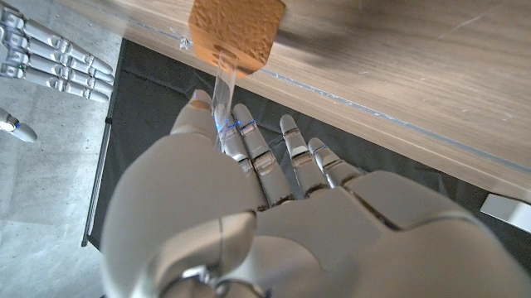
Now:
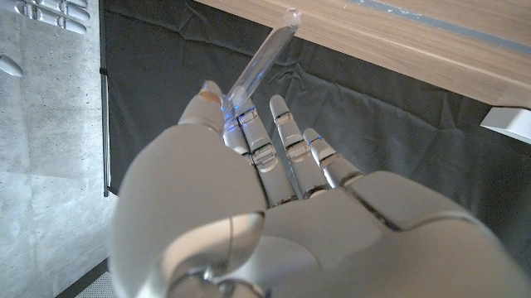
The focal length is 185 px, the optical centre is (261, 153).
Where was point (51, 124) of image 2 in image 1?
[44, 168]
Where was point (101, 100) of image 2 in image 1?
[101, 146]
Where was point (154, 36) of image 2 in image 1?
[162, 95]
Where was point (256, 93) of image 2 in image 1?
hidden
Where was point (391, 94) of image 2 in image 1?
[385, 170]
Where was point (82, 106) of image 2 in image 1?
[80, 151]
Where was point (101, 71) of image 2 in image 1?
[107, 120]
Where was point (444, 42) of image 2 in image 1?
[432, 143]
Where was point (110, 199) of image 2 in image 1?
[88, 248]
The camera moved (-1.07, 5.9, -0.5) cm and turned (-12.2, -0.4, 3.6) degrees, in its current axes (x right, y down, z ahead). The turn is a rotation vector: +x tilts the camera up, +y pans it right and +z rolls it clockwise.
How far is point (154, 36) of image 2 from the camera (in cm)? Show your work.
Match in image 1: (162, 95)
Lens distortion: small, but non-square pixels can throw off triangulation
Estimated depth ≈ 66.0 cm
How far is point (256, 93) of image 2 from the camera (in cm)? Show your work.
Match in image 1: hidden, so can't triangulate
Estimated depth ≈ 57.8 cm
